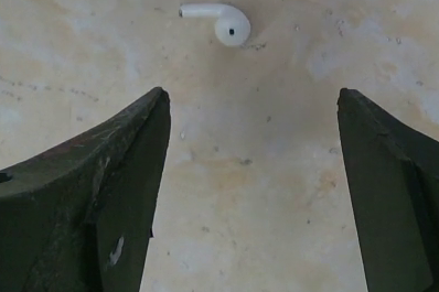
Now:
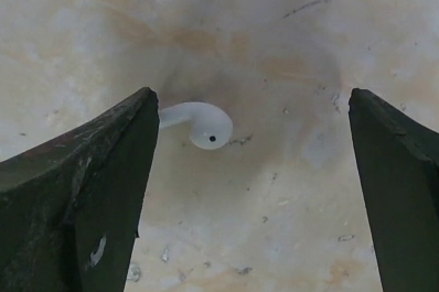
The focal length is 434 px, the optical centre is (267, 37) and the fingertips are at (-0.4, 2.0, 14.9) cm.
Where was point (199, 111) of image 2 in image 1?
[225, 12]
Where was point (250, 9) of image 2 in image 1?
out of view
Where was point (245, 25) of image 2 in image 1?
out of view
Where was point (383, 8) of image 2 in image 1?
out of view
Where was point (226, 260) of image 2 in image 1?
[232, 149]
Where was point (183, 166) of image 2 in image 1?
[207, 59]
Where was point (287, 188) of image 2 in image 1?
[290, 95]
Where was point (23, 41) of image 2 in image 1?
out of view
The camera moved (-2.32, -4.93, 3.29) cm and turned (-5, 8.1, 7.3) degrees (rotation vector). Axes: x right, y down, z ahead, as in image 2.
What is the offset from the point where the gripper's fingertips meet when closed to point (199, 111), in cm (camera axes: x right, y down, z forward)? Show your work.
In image 1: (225, 12)
Lens distortion: small
Without the rotation = (225, 12) rotated by (5, -8.1, -7.3) degrees = (156, -18)
Shift in y = -18 - 111 = -129 px
Pixels from centre = -18 - 37 = -55 px
Depth = (focal length * move down - pixels from centre * move ahead) / shift = (434 * (-4.93) - (-55) * 3.29) / (-129) = (-2139.62 - (-180.95)) / (-129) = -1958.67 / (-129) = 15.2 cm
Right of the camera = (x - centre x) * depth / focal length = (199 - 267) * 15.2 / 434 = -2.4 cm
Down from the camera = (y - centre y) * depth / focal length = (111 - 37) * 15.2 / 434 = 2.6 cm
Offset = (right, down, depth) - fingertips = (-2.4, 2.6, 15.2) - (-0.4, 2.0, 14.9) = (-2.0, 0.6, 0.3) cm
Between the fingers? maybe
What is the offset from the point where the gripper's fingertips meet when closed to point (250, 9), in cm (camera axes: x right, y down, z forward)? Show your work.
In image 1: out of view, so can't triangulate
Estimated depth ~ 15.6 cm
Right of the camera = (x - centre x) * depth / focal length = (250 - 267) * 15.6 / 434 = -0.6 cm
Down from the camera = (y - centre y) * depth / focal length = (9 - 37) * 15.6 / 434 = -1.0 cm
Offset = (right, down, depth) - fingertips = (-0.6, -1.0, 15.6) - (-0.4, 2.0, 14.9) = (-0.2, -3.0, 0.7) cm
Between the fingers? no
